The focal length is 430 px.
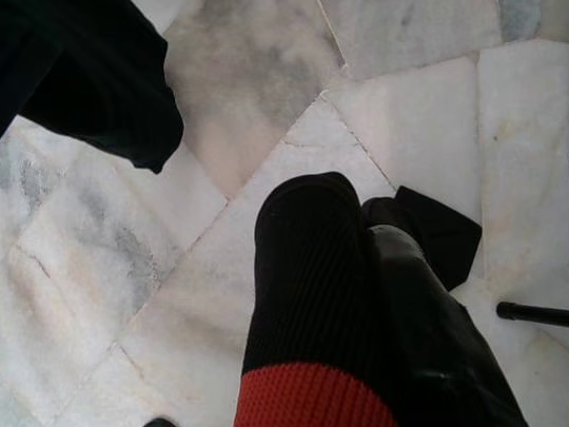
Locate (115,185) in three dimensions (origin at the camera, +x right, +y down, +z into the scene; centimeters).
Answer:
(-30.0, -4.9, 75.6)

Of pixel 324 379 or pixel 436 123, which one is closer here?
pixel 324 379

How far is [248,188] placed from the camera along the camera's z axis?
0.705m

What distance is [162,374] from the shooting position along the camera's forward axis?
2.250 ft

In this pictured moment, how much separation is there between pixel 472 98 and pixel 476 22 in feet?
0.414

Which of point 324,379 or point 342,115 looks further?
point 342,115

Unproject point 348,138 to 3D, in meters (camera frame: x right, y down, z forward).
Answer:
(0.102, -0.119, 0.685)

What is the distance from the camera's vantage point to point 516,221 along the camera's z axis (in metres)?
0.621

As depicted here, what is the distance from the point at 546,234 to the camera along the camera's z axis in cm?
61.0

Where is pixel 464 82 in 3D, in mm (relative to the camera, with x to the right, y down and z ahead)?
(281, -204, 666)

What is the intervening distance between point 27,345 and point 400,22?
0.844m

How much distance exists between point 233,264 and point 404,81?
401 millimetres

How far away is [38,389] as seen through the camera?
72.8 centimetres

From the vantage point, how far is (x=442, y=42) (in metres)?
0.682

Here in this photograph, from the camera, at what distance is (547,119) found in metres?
0.636

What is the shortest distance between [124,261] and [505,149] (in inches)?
25.22

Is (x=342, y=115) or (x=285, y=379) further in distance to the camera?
(x=342, y=115)

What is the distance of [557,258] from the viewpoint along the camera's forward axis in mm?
602

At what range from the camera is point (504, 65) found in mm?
660

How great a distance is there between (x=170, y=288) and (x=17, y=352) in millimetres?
311

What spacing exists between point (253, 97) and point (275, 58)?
0.077 m
